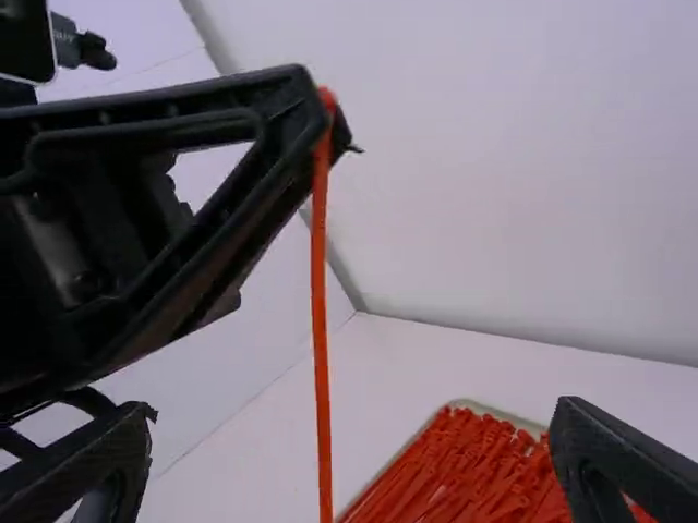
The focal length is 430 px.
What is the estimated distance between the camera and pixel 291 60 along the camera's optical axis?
682mm

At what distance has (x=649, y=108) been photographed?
0.355 m

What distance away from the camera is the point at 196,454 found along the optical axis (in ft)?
2.437

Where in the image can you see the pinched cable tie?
(317,327)

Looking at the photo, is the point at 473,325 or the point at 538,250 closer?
the point at 538,250

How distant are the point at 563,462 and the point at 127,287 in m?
0.101

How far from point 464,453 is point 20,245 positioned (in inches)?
17.44

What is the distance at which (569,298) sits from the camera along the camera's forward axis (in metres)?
0.522

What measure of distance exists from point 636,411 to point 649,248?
15.8 cm

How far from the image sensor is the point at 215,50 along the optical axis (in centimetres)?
82.4

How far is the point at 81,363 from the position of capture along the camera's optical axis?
0.304 feet

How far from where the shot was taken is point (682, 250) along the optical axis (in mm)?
394

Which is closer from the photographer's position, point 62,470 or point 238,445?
point 62,470

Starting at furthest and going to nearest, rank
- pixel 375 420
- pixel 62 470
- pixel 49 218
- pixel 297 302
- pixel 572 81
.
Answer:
pixel 297 302 > pixel 375 420 > pixel 572 81 > pixel 49 218 > pixel 62 470

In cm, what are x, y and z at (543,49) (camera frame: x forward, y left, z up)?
(39.3, -17.9, 20.1)

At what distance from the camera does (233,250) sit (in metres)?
0.097

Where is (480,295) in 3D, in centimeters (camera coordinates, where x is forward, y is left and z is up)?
(64.8, -19.7, -4.4)

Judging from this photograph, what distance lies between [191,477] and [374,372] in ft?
1.122
